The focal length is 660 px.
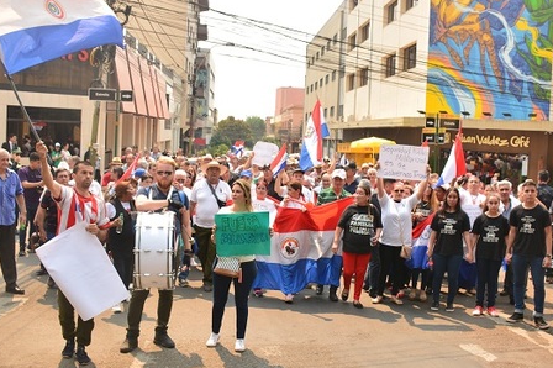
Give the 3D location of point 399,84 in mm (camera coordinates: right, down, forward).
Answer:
(7209, -5831, 38573)

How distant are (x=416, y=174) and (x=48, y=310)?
18.0 feet

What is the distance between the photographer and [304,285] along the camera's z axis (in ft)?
31.7

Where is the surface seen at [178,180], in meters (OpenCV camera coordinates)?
(-1.49, -0.05, 10.11)

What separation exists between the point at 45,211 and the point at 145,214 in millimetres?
3173

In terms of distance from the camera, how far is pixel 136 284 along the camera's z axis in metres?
6.45

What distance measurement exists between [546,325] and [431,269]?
6.92 ft

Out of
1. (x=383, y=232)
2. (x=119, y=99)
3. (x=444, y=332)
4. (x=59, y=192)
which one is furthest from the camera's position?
(x=119, y=99)

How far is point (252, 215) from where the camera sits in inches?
268

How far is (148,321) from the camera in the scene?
25.7ft

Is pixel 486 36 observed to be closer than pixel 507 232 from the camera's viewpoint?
No

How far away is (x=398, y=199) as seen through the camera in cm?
969

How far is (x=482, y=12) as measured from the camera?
3429cm

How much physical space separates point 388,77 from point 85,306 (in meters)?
37.4

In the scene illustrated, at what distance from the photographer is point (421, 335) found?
7.90m

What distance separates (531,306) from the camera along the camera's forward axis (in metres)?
9.78

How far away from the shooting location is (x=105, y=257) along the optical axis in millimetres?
6349

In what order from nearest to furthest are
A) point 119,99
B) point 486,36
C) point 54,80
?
point 119,99 → point 54,80 → point 486,36

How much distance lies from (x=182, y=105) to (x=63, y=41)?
190 feet

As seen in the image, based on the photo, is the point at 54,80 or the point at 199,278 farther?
the point at 54,80

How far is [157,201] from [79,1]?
242cm

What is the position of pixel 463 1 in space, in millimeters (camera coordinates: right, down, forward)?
(9837, -9575, 34352)

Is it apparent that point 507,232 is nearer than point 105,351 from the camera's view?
No
